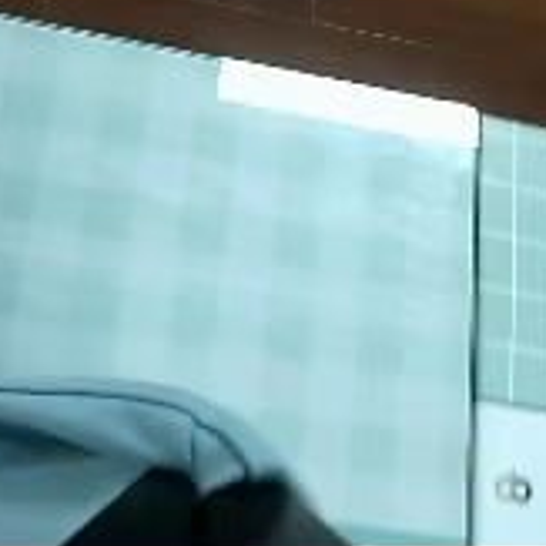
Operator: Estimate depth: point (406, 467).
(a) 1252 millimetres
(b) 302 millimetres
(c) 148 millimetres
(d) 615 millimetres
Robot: d
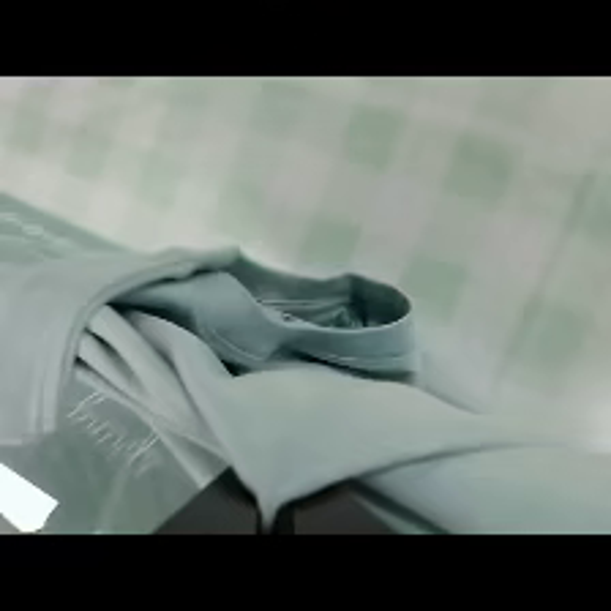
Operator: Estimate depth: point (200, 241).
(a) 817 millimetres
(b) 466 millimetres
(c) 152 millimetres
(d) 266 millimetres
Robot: b
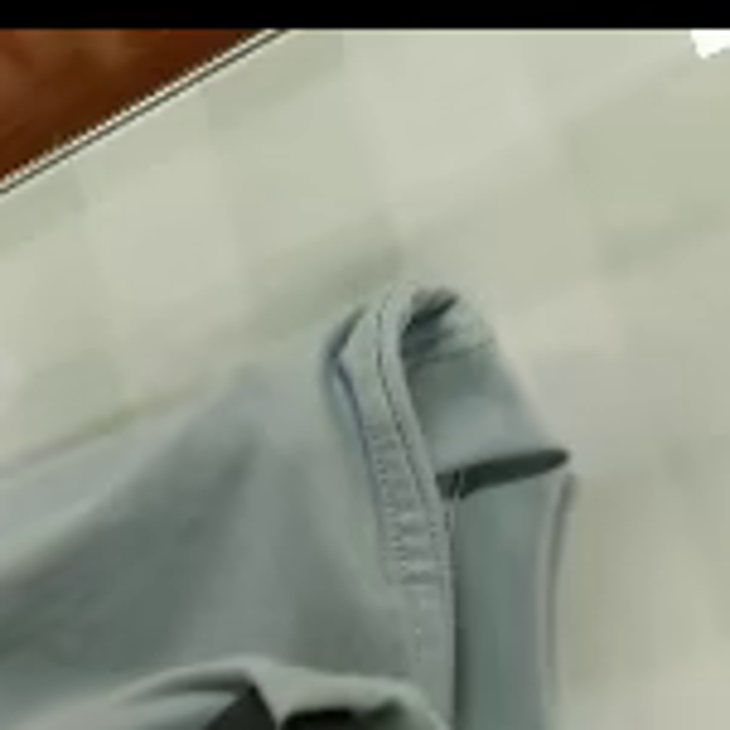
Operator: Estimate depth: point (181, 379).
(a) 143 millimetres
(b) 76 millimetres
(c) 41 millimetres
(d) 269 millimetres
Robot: d
